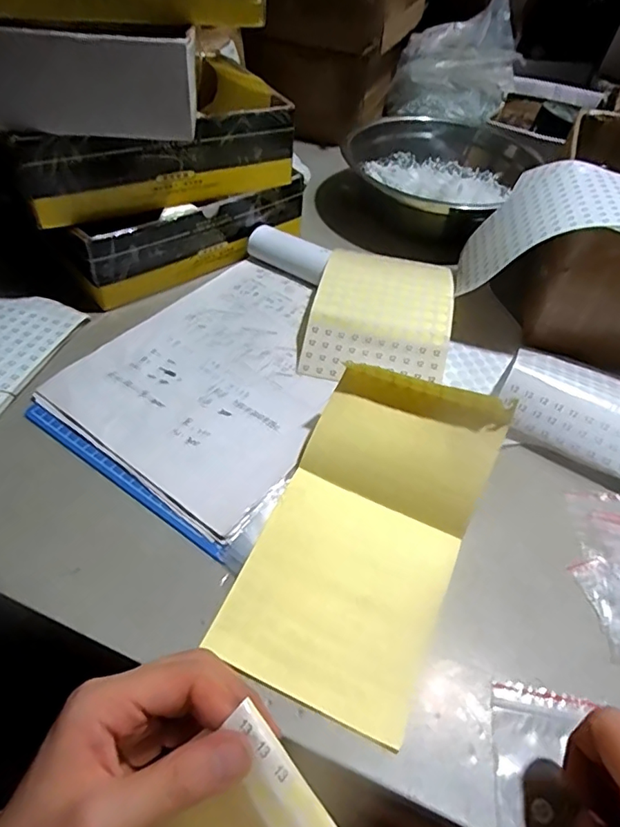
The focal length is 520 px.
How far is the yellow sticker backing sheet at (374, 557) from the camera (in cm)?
33.6
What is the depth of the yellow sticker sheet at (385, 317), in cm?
49.6
